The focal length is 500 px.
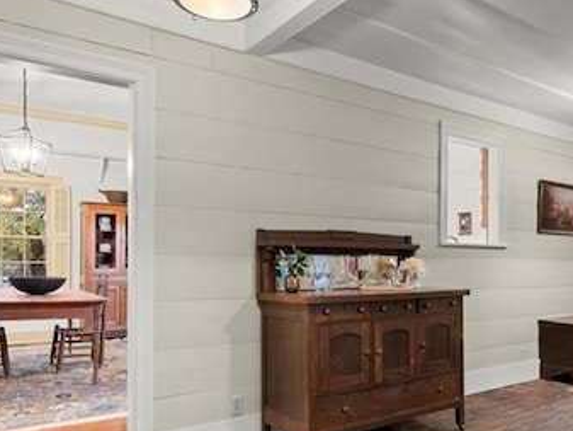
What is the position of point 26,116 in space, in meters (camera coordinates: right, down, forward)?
(-3.22, -1.19, 6.85)

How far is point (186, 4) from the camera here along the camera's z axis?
208 cm

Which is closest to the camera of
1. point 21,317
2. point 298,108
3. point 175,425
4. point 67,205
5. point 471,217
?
point 175,425

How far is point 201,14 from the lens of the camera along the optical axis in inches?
82.4

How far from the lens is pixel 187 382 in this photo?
3.14 meters

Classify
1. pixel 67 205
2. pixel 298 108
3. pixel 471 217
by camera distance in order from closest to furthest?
pixel 298 108 → pixel 471 217 → pixel 67 205

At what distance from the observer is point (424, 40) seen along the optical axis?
11.8ft

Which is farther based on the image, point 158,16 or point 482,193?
point 482,193

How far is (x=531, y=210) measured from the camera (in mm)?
5117

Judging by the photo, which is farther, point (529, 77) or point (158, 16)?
point (529, 77)

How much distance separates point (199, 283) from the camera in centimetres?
324

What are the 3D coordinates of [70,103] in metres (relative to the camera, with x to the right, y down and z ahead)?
(-2.60, -1.33, 6.64)

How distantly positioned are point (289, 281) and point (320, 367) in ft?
2.04

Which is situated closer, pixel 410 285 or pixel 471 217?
pixel 410 285

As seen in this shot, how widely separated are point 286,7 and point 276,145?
2.92 ft

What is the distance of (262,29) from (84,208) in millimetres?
5171

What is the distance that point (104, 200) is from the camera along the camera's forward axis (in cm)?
793

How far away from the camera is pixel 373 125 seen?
4077 millimetres

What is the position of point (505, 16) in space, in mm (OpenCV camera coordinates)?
(1404, -1254, 3168)

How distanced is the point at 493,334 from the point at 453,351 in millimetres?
1428

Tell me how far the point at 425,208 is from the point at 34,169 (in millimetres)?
4149

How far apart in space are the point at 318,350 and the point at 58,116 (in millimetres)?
5884

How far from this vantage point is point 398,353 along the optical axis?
322 cm
